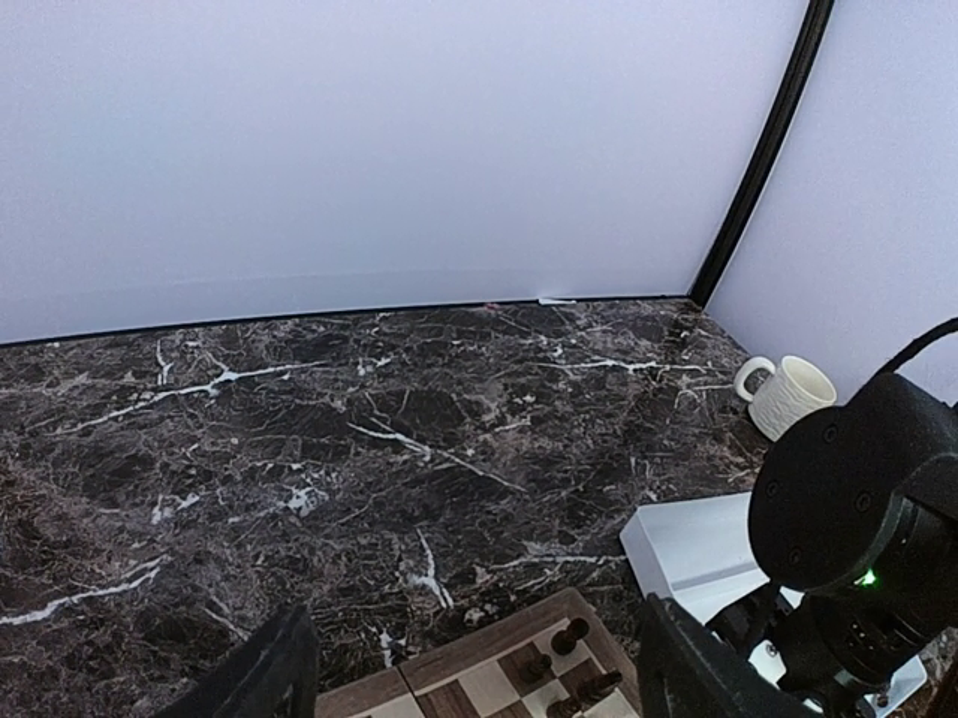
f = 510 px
gripper centering move for the board @ <467, 679> - 0.2 cm to the left, then 20.6 cm down.
Fingers up or down in cam image for the dark pawn @ <563, 642> - Down.
the dark pawn @ <563, 642> sideways distance from gripper - 6.0 cm to the right.
the board @ <467, 679> axial distance ahead of gripper - 11.0 cm.
